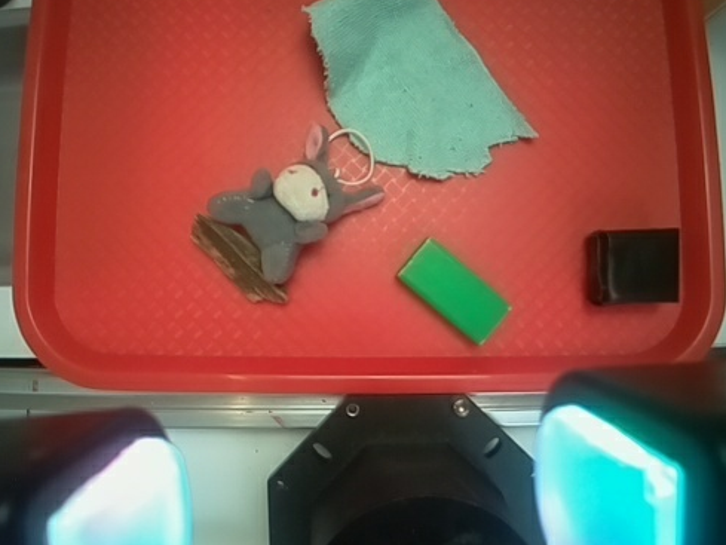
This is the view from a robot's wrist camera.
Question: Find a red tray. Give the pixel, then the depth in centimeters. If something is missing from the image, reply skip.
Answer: (137, 70), 28.7 centimeters

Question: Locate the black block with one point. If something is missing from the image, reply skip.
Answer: (634, 268)

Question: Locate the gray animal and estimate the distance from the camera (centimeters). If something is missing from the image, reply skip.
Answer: (290, 208), 24.6 centimeters

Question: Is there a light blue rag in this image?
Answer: Yes

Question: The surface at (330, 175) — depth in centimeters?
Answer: About 26.6 centimeters

